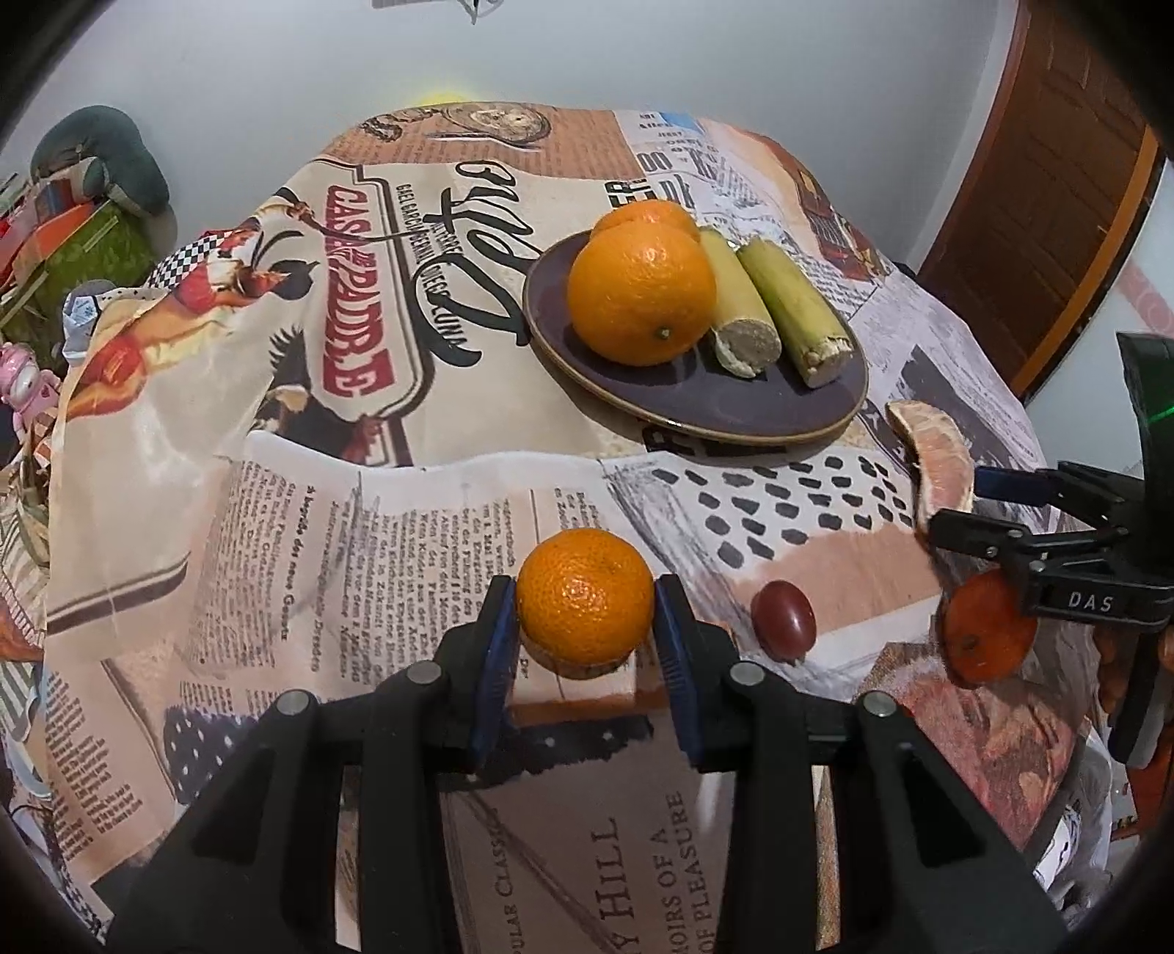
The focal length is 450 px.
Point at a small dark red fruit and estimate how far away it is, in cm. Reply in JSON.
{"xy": [780, 610], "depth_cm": 13.6}
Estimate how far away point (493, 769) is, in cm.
10.5
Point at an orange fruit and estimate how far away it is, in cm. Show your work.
Location: (585, 584)
Opposite edges: (517, 607), (653, 599)
Apparent size = √((653 - 517)² + (607 - 599)²) = 136 px
Physical size ≈ 3.4 cm
Distance from the camera = focal length · physical size / apparent size = 450 · 3.4 / 136 = 11.2 cm
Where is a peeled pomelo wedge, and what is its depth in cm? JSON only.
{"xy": [931, 432], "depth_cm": 20.3}
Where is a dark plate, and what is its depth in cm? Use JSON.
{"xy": [690, 395], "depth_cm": 20.4}
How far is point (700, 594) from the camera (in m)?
0.149
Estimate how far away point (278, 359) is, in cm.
18.4
